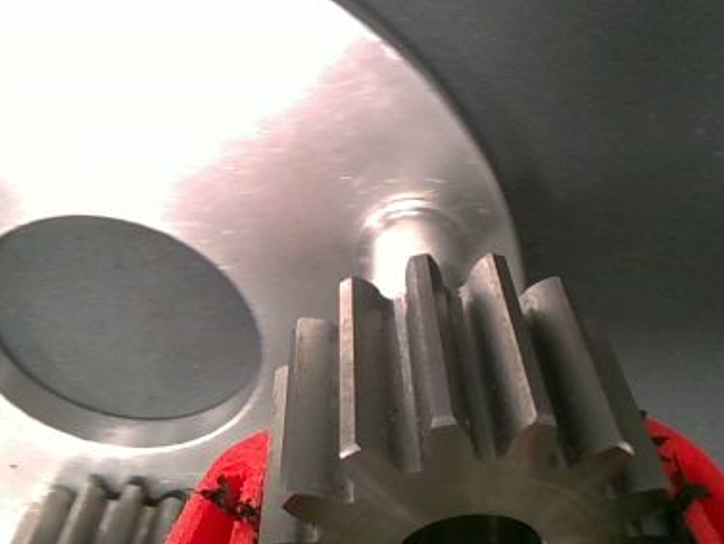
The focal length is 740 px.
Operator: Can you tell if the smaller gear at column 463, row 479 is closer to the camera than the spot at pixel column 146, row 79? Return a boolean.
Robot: True
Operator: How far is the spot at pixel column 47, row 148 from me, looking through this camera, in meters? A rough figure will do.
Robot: About 0.10 m from the camera.
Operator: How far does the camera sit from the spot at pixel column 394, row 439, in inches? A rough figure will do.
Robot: Approximately 3 in.
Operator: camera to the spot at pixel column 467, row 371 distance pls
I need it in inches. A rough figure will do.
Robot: The camera is 3 in from the spot at pixel column 467, row 371.
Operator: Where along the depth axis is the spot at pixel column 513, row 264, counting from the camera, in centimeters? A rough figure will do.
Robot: Approximately 11 cm.
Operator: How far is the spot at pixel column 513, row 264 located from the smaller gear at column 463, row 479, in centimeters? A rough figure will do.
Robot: I'd say 5 cm.
